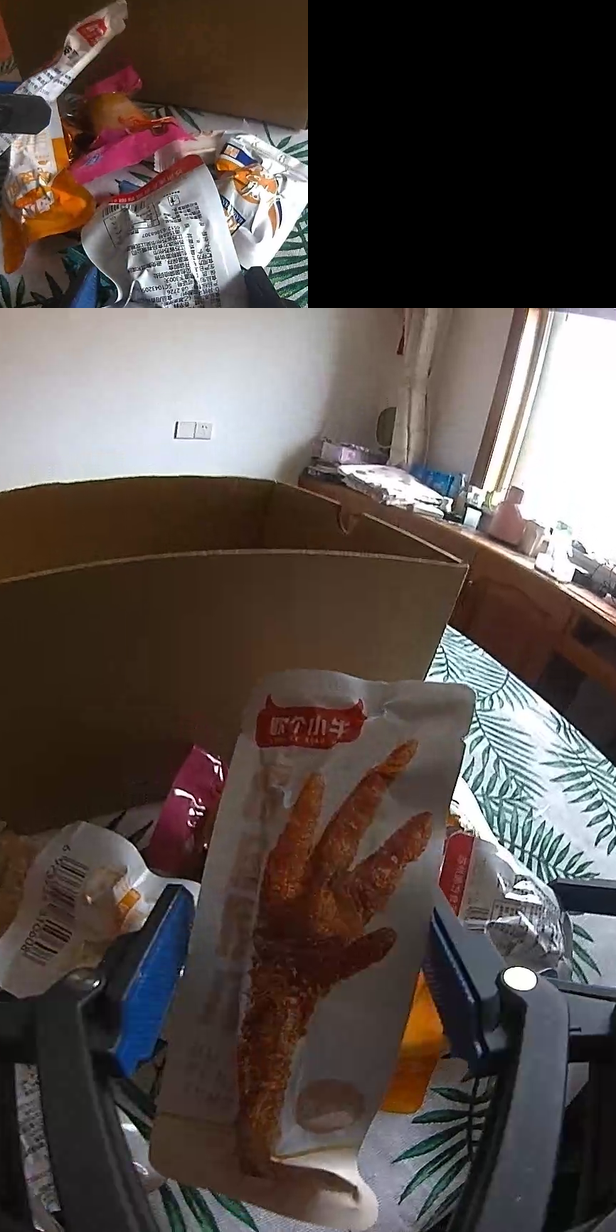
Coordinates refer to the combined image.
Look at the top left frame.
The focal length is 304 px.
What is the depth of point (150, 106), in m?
0.253
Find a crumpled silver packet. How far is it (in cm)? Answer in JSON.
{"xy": [170, 254], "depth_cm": 10.9}
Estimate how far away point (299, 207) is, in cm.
16.1
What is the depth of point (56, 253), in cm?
15.4
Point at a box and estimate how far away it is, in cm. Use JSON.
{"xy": [209, 37], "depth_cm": 18.9}
